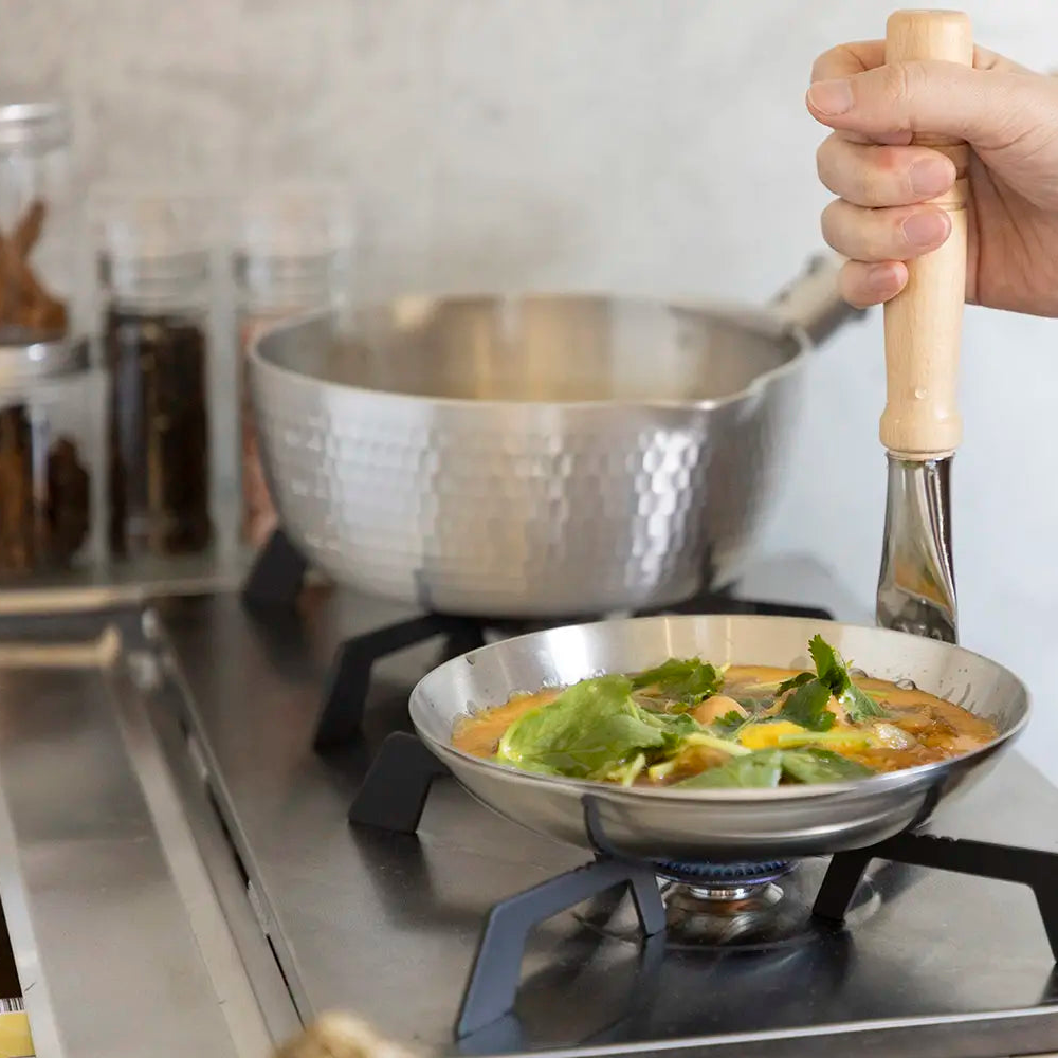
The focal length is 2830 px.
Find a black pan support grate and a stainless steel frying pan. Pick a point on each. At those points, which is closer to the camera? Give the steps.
Black pan support grate: at (845, 871), depth: about 79.0 cm
Stainless steel frying pan: at (712, 807), depth: about 71.6 cm
Depths: 71.6 < 79.0
Closer: stainless steel frying pan
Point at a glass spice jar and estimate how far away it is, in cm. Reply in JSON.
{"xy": [158, 374], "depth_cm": 112.0}
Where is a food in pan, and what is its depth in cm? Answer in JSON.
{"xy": [723, 727], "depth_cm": 78.2}
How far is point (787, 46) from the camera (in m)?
1.217
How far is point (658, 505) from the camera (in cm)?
95.6
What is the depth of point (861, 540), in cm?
129.0
